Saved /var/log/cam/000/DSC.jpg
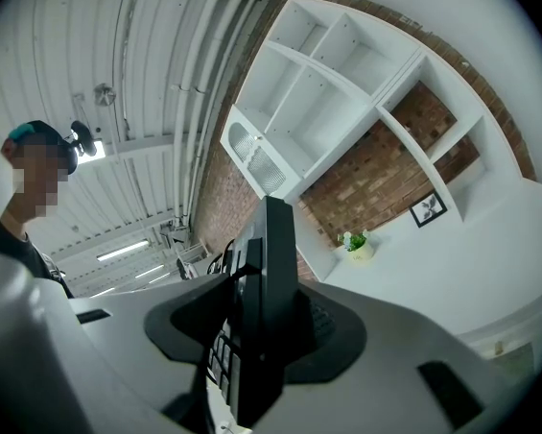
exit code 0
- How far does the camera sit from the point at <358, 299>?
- 7.4 centimetres
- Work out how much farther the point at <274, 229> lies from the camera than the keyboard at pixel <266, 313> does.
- 2.3 centimetres
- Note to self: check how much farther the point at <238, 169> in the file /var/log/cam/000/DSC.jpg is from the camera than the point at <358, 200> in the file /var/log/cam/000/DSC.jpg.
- 64.8 centimetres
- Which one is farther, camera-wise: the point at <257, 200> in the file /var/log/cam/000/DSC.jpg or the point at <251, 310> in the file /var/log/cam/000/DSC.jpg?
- The point at <257, 200> in the file /var/log/cam/000/DSC.jpg
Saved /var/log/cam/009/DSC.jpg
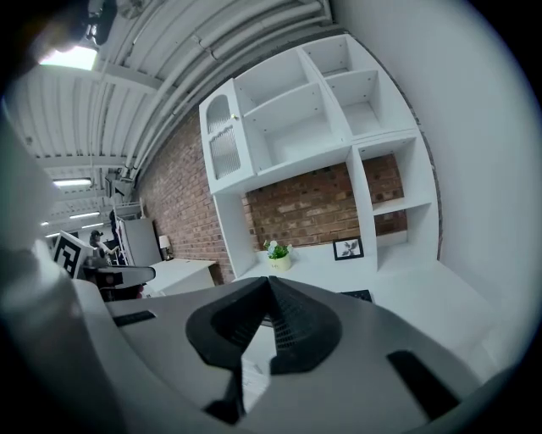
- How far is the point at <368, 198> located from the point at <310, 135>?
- 48.7 centimetres
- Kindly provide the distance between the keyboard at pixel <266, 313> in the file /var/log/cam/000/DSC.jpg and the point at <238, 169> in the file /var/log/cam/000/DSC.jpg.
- 150.5 centimetres
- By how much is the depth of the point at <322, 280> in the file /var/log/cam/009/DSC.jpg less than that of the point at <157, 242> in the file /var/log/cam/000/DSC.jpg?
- 316.9 centimetres
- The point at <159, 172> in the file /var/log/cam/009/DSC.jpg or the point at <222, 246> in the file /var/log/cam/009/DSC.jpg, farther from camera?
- The point at <159, 172> in the file /var/log/cam/009/DSC.jpg
